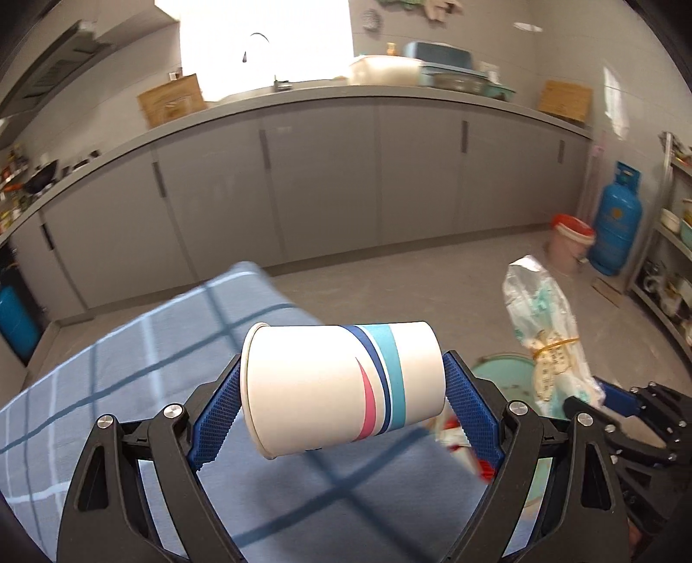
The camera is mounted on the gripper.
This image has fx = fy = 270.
1. What's the camera depth reading for pixel (153, 322)?
A: 1.184 meters
B: 0.298 meters
C: 0.747 meters
D: 0.472 meters
B
2. Give me the depth of pixel (453, 468).
A: 0.232 meters
B: 0.155 meters
B
3. which is deeper pixel (517, 259) or pixel (434, 299)
A: pixel (434, 299)
B: pixel (517, 259)
B
4. Need depth of pixel (276, 263) from the camera.
A: 6.501 meters
B: 3.656 meters
C: 2.055 meters
D: 1.156 meters
D
5. Compute the depth of pixel (524, 163) in camera coordinates.
A: 2.366 meters
B: 0.497 meters
C: 1.084 meters
D: 5.162 meters
C
6. How much distance lies between pixel (524, 163) and pixel (434, 299), point to point?
A: 2.334 meters
B: 0.597 meters
C: 1.481 meters
D: 0.940 meters
D
7. What's the straight distance from pixel (517, 259) over to pixel (276, 263)?
A: 0.635 meters
B: 1.233 meters
B
